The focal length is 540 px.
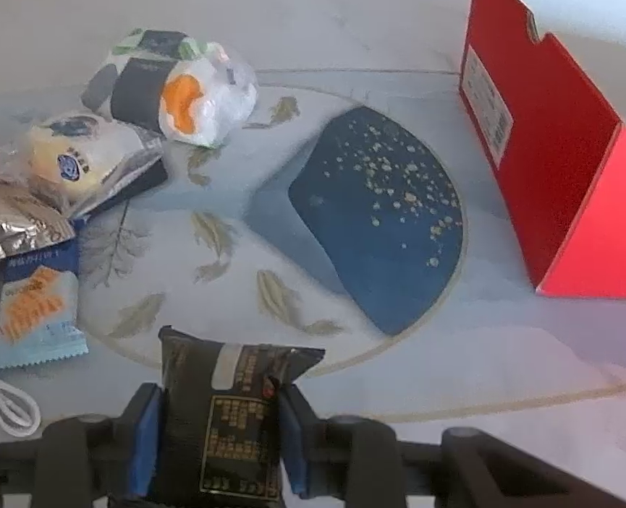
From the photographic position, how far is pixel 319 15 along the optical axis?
49.2 cm

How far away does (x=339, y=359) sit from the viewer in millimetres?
237

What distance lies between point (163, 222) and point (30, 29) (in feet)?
1.188

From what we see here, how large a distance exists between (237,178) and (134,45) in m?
0.132

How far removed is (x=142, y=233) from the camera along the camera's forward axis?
0.283 metres

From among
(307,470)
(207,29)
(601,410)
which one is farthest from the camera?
(207,29)

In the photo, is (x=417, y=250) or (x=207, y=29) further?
(x=207, y=29)

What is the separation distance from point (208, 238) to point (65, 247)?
7.6 cm

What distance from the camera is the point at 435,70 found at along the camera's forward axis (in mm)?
426

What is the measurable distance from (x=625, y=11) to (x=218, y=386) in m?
0.409

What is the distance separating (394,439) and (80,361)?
18.4 cm

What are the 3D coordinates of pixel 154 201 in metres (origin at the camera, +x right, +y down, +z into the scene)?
(-0.091, -0.031, 0.301)

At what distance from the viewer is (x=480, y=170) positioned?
33.6 centimetres

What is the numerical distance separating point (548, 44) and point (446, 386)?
17.7 centimetres

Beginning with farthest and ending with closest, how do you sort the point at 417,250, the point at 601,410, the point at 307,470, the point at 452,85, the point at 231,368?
the point at 452,85
the point at 417,250
the point at 601,410
the point at 231,368
the point at 307,470

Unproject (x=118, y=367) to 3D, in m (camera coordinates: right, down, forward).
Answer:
(-0.086, 0.051, 0.226)

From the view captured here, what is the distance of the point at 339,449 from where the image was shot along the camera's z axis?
9.9 centimetres

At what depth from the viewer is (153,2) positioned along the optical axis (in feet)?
1.682

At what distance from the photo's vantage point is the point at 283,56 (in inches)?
16.78

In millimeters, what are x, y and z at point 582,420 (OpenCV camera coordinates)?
(128, 75, 220)

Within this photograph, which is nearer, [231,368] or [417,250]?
[231,368]

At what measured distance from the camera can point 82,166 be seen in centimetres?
26.2

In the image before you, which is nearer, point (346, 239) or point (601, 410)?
point (601, 410)
